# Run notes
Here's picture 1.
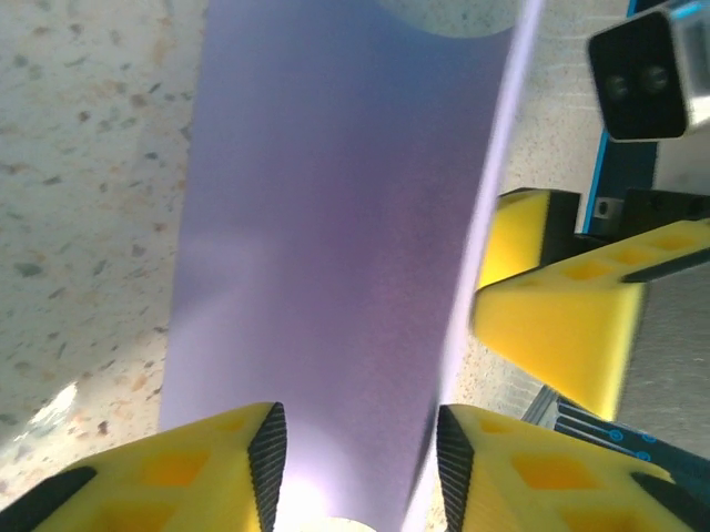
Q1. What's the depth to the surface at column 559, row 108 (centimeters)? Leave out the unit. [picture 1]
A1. 34.3

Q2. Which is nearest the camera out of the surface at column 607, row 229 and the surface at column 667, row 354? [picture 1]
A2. surface at column 667, row 354

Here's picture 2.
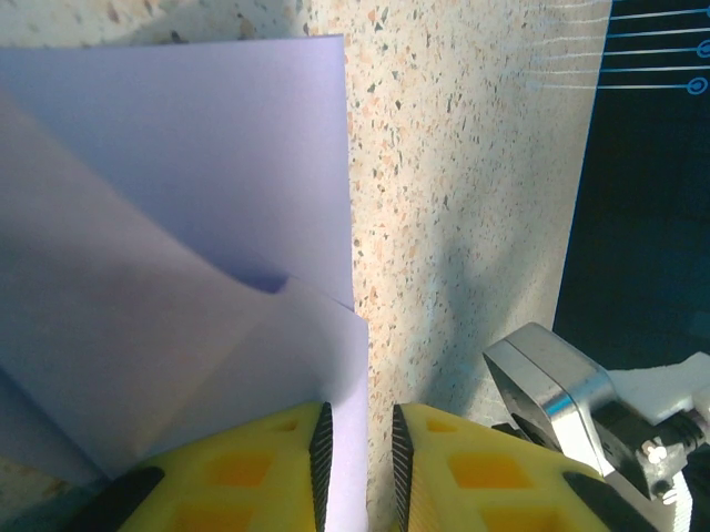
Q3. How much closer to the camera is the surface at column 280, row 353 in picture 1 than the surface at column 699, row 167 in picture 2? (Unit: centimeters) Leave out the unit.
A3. 36.1

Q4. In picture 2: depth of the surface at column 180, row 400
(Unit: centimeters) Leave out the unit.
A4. 6.8

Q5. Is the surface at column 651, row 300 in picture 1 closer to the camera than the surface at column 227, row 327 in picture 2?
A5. nope

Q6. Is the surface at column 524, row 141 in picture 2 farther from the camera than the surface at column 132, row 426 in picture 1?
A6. yep

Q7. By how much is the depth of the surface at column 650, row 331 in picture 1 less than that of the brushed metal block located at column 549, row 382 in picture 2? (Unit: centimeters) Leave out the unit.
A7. 3.4

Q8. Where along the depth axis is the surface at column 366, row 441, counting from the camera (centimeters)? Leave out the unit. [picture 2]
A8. 13.4

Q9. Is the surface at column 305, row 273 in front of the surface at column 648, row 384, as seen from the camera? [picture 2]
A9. yep

